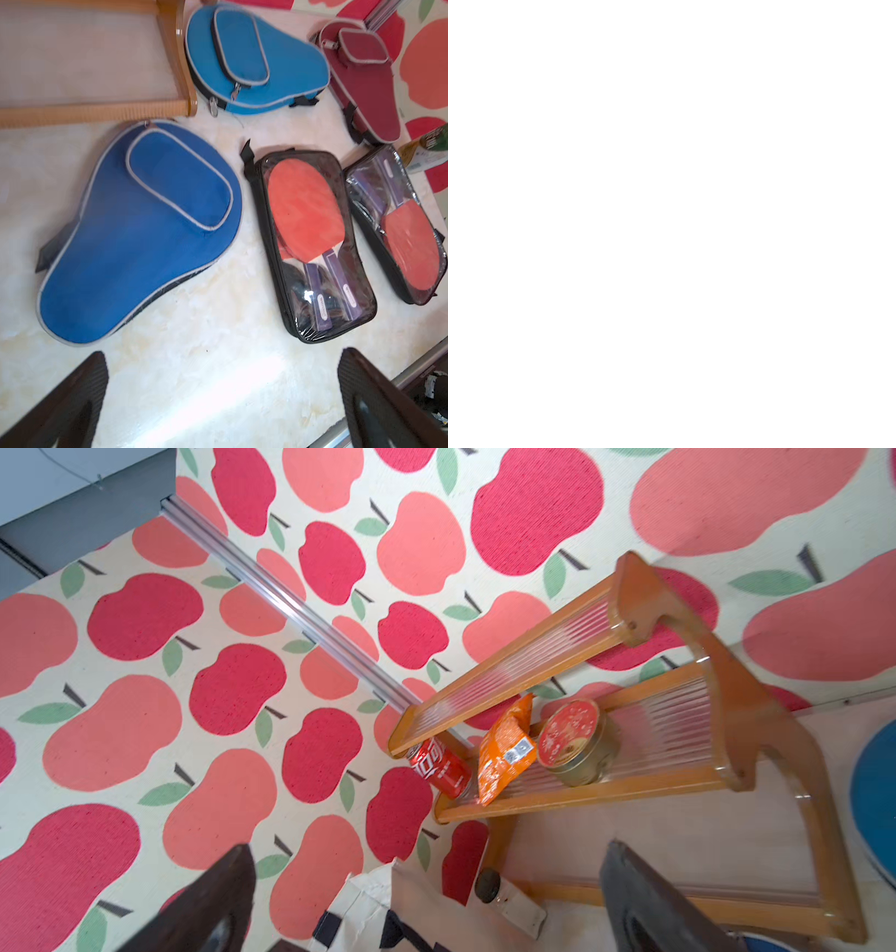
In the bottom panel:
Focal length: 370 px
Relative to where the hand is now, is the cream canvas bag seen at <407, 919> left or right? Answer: left
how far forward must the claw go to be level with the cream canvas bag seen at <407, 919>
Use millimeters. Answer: 213
